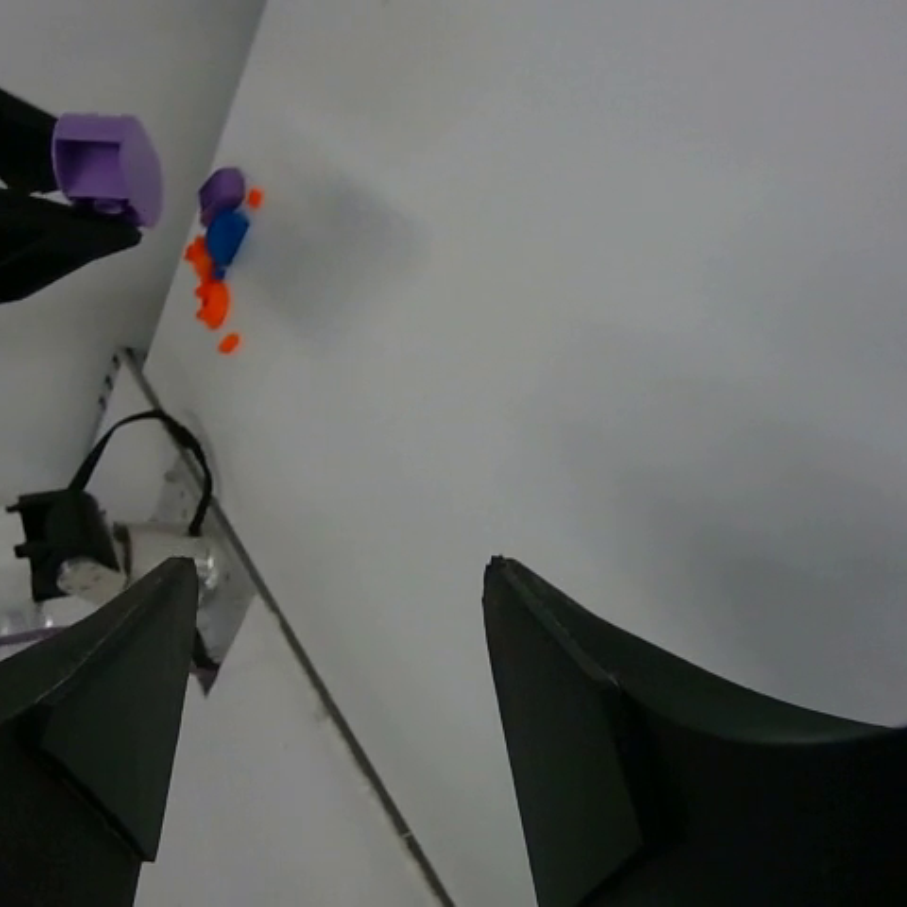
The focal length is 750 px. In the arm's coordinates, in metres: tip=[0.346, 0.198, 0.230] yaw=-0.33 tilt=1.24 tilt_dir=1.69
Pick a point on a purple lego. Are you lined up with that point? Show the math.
Purple lego: pixel (106, 161)
Going straight down, the gripper lands at: (813, 571)
Gap right in the picture ≈ -0.183 m
Gap up in the picture ≈ 0.183 m
Picture right, in the arm's axes = (cos(yaw), sin(yaw)) = (cos(-0.33), sin(-0.33)) = (0.946, -0.324)
Picture up, in the arm's axes = (-sin(yaw), cos(yaw)) = (0.324, 0.946)
Move = gap right × picture right + gap up × picture up = -0.183 × (0.946, -0.324) + 0.183 × (0.324, 0.946) = (-0.114, 0.232) m
Goal = tip + move = (0.346, 0.198) + (-0.114, 0.232) = (0.232, 0.430) m
Distance to move = √((-0.114)² + 0.232²) = 0.258 m
Lined up (within 0.02 m)? 0.258 ≥ 0.02, so no
